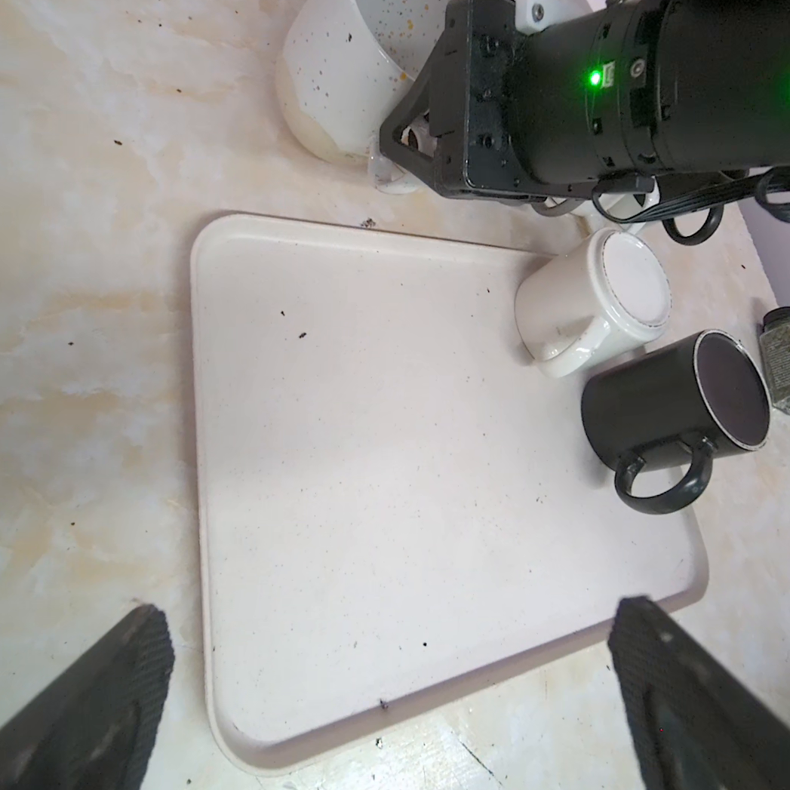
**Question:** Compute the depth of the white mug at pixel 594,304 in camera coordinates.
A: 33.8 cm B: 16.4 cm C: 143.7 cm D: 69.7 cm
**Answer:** A: 33.8 cm

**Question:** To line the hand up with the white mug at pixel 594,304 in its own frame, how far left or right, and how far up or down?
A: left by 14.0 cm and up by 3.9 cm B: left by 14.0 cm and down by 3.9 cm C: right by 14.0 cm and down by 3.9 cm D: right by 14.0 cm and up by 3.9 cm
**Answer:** C: right by 14.0 cm and down by 3.9 cm

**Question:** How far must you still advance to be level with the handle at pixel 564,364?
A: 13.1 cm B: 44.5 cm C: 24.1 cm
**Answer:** C: 24.1 cm

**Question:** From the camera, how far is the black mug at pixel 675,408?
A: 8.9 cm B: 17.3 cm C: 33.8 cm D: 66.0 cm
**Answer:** C: 33.8 cm

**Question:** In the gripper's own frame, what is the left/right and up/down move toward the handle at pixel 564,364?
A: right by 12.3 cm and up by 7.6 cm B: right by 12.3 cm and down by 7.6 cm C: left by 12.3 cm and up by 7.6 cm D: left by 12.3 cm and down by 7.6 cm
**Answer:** B: right by 12.3 cm and down by 7.6 cm

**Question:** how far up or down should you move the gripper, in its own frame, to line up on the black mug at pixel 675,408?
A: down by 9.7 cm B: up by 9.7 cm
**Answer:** A: down by 9.7 cm

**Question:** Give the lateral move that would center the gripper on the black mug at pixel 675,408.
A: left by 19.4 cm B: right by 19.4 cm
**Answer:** B: right by 19.4 cm

